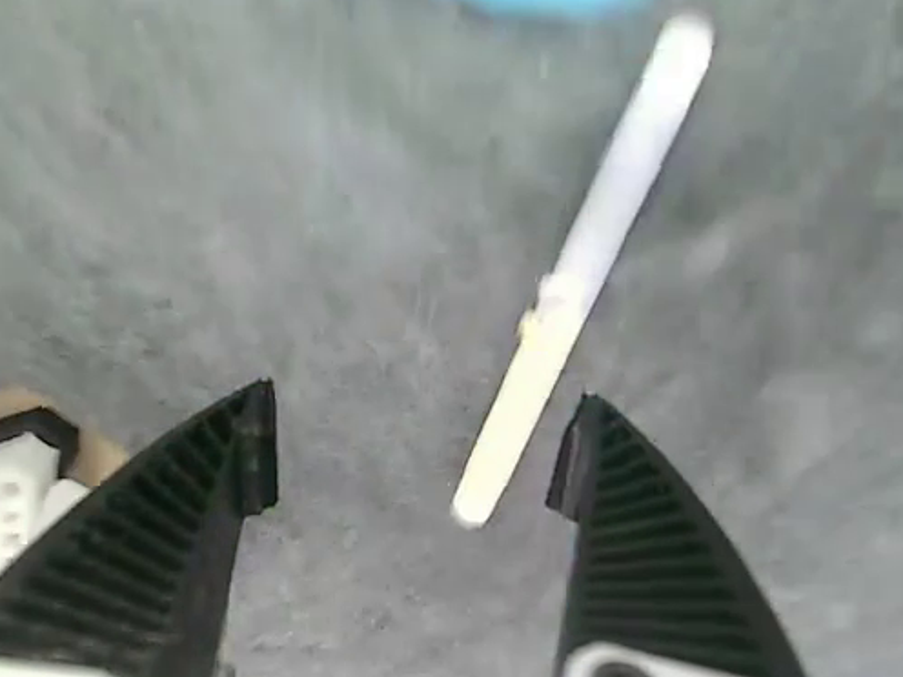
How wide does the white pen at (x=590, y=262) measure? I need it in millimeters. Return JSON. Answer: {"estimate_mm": 13}
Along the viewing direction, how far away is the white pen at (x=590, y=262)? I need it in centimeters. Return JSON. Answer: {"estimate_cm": 20.4}
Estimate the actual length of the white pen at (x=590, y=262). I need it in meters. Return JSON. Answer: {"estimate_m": 0.149}
